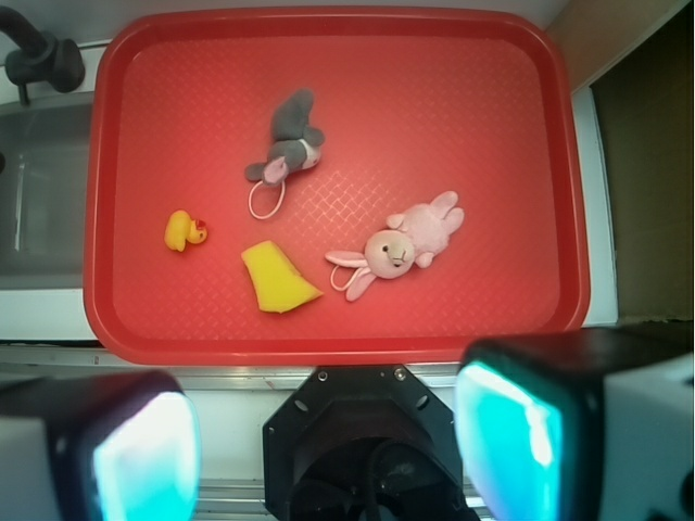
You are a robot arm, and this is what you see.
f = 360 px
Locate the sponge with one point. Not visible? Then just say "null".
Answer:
(277,277)
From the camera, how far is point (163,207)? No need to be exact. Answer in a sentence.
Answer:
Along the camera's viewing axis, point (163,207) is 29 cm out.
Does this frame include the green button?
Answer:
no
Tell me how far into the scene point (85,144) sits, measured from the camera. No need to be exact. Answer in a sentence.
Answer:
Looking through the camera, point (85,144) is about 30 cm away.
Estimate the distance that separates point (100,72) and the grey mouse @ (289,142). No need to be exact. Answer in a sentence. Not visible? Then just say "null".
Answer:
The actual distance between point (100,72) and the grey mouse @ (289,142) is close to 19 cm.
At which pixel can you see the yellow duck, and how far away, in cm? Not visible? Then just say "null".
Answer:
(185,230), 27 cm
